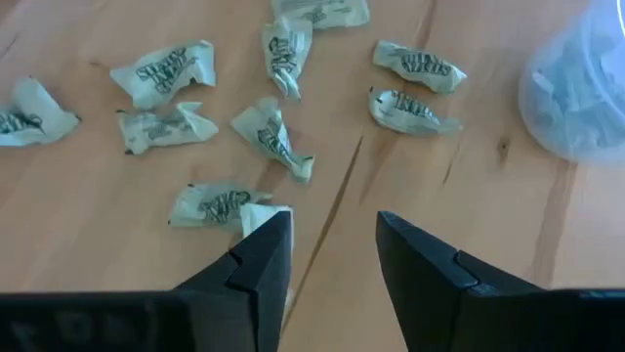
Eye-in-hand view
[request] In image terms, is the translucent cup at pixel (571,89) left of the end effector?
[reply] No.
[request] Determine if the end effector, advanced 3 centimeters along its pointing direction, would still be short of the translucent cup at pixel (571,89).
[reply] Yes.
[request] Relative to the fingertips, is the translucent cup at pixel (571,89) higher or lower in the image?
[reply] The translucent cup at pixel (571,89) is higher in the image.
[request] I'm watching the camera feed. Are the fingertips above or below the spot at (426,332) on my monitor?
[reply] In the shot, the fingertips are above the spot at (426,332).
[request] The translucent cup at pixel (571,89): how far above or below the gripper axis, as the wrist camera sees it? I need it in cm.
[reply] A correction of 4.0 centimeters up.
